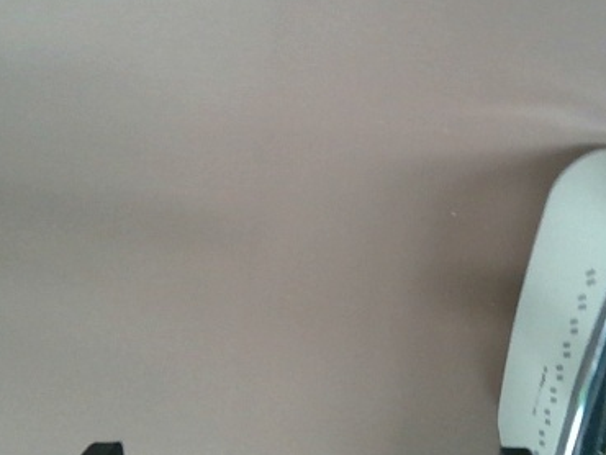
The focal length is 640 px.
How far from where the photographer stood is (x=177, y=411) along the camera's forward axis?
0.531 metres

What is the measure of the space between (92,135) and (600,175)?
1.134ft

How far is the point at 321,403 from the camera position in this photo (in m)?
0.506

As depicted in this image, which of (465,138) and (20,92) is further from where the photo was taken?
(20,92)

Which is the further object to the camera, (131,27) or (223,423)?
(223,423)

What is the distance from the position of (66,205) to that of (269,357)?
0.192m

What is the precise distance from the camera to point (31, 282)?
51.7 cm

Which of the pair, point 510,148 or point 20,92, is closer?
point 510,148

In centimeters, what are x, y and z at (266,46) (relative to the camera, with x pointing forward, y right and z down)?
(43.0, -2.4, -12.2)

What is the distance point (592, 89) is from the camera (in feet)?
1.314

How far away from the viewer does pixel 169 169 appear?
1.537 feet

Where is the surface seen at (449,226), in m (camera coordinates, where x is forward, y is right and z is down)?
(0.445, 0.105, -0.001)

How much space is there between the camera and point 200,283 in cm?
49.2

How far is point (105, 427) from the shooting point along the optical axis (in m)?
0.548

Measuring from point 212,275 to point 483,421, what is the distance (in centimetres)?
24.0

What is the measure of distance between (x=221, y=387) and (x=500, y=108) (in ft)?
0.997

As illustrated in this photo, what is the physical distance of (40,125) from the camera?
1.562 ft
